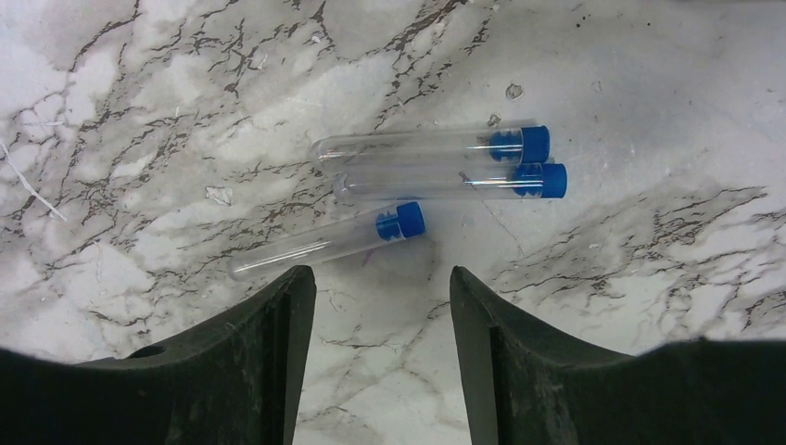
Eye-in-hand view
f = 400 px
**Question:** Were the blue cap at (536, 136) dragged directly away from the gripper, would it drift left or right in this view?
**Answer:** right

**Question:** If the image were rotated 180 degrees in its own plane, which side of the blue-capped tube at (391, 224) would the blue cap at (536, 136) be on, left or right?
**Answer:** left

**Question:** If paint floods the photo upward from the bottom, does the blue cap at (536, 136) stay clear of it longer than the blue-capped tube?
**Answer:** yes

**Question:** Measuring in pixels up from the bottom edge of the photo, is the blue-capped tube at a greater height than the blue cap at (536, 136)?
**Answer:** no

